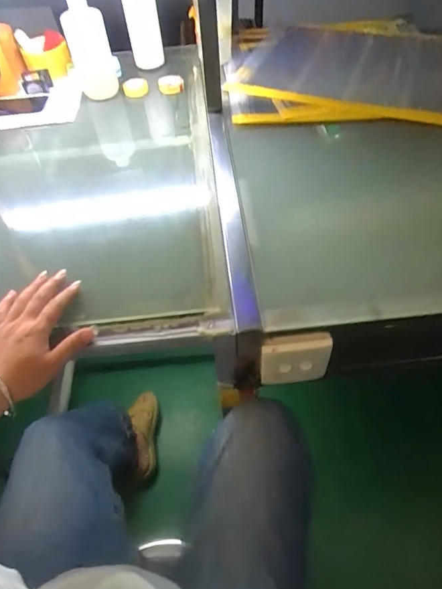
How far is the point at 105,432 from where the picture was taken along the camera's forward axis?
0.869 metres

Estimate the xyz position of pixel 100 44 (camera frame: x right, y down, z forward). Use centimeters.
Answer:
(-22.6, -47.1, 76.9)

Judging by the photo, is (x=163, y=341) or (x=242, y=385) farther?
(x=242, y=385)

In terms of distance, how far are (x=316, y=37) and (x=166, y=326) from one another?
0.884m

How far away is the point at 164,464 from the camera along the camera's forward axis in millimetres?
1202

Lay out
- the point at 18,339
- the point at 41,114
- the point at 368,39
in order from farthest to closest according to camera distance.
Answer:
the point at 368,39
the point at 41,114
the point at 18,339

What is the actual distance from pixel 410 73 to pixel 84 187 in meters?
0.723

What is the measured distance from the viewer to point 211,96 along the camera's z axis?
0.856m

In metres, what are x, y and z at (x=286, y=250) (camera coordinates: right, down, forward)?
(0.094, -0.062, 0.580)

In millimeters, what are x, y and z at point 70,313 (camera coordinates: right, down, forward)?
(-182, 23, 496)

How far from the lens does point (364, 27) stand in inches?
39.99

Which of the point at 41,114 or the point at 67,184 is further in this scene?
the point at 67,184

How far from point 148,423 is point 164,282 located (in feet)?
1.353

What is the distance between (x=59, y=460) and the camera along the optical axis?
63.6cm

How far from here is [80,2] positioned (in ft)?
2.292

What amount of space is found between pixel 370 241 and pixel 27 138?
0.718 m

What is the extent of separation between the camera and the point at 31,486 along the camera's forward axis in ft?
1.869

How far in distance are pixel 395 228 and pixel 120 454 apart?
72.3 cm

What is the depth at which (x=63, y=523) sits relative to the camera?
0.553 m

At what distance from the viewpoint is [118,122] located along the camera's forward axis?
829mm

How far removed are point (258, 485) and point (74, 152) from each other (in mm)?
617

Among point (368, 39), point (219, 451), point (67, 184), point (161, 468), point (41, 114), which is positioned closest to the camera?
point (219, 451)

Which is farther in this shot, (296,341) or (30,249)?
(30,249)
